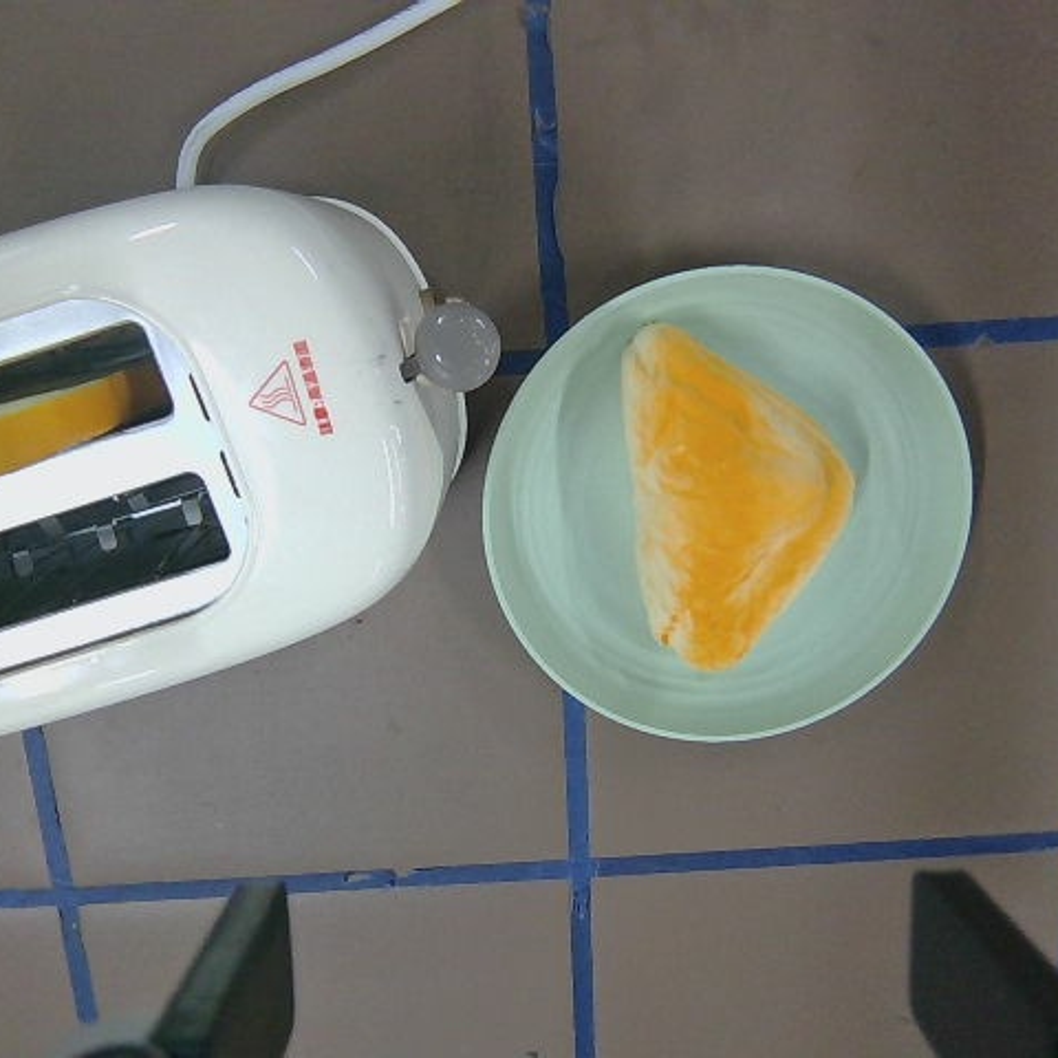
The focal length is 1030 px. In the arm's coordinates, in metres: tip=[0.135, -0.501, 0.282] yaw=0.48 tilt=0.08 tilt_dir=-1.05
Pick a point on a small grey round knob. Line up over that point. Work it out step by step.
Small grey round knob: at (457, 340)
Going straight down, the gripper lands at: (545, 544)
Error right in the picture: about -0.026 m
Error up in the picture: about 0.086 m
Picture right, in the arm's axes = (cos(yaw), sin(yaw)) = (cos(0.48), sin(0.48)) = (0.887, 0.462)
Picture up, in the arm's axes = (-sin(yaw), cos(yaw)) = (-0.462, 0.887)
Move = error right * picture right + error up * picture up = -0.026 * (0.887, 0.462) + 0.086 * (-0.462, 0.887) = (-0.063, 0.064) m
Target = tip + move = (0.135, -0.501) + (-0.063, 0.064) = (0.072, -0.437) m
Length of the move = sqrt((-0.063)^2 + 0.064^2) = 0.090 m
Lined up to begin with (within 0.02 m)? 0.090 >= 0.02, so no
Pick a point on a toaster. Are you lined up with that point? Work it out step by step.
Toaster: at (133, 441)
Going straight down, the gripper lands at: (545, 544)
Error right in the picture: about -0.113 m
Error up in the picture: about 0.061 m
Picture right, in the arm's axes = (cos(yaw), sin(yaw)) = (cos(0.48), sin(0.48)) = (0.887, 0.462)
Picture up, in the arm's axes = (-sin(yaw), cos(yaw)) = (-0.462, 0.887)
Move = error right * picture right + error up * picture up = -0.113 * (0.887, 0.462) + 0.061 * (-0.462, 0.887) = (-0.128, 0.002) m
Target = tip + move = (0.135, -0.501) + (-0.128, 0.002) = (0.007, -0.499) m
Length of the move = sqrt((-0.128)^2 + 0.002^2) = 0.128 m
Lined up (within 0.02 m)? 0.128 >= 0.02, so no
